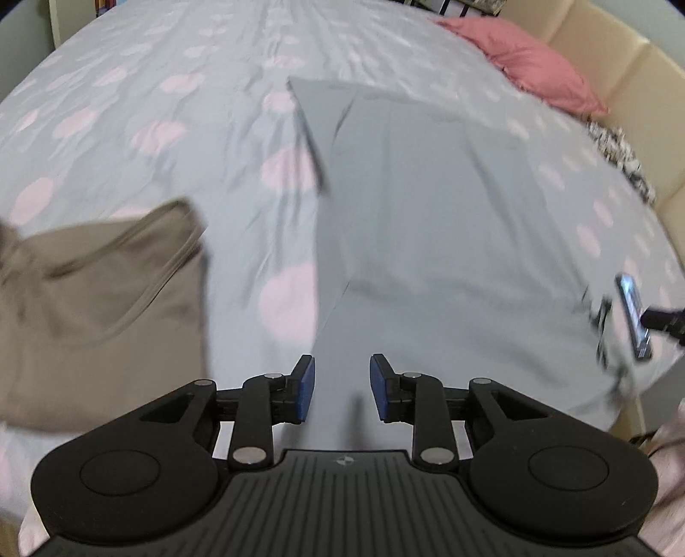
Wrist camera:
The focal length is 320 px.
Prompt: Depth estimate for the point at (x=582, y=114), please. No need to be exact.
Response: 0.81 metres

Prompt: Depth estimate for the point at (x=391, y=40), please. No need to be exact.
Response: 0.67 metres

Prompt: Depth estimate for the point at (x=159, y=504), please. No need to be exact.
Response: 0.04 metres

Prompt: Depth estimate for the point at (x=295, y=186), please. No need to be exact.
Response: 0.32 metres

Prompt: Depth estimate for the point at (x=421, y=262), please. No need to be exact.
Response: 0.31 metres

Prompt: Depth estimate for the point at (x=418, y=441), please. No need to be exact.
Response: 0.07 metres

